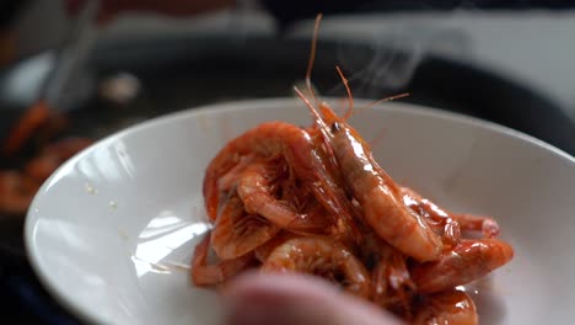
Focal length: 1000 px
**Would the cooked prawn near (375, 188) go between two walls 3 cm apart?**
yes

